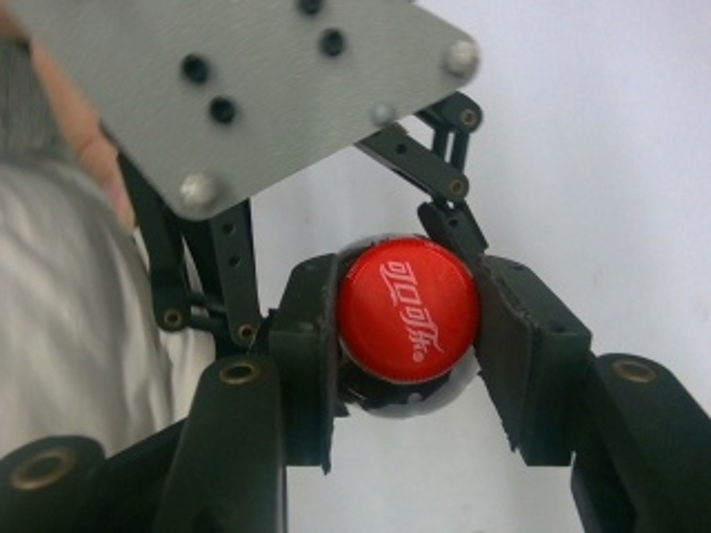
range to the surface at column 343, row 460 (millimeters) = 299
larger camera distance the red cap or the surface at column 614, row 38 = surface at column 614, row 38
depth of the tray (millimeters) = not in frame
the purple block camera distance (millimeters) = can't see any purple block
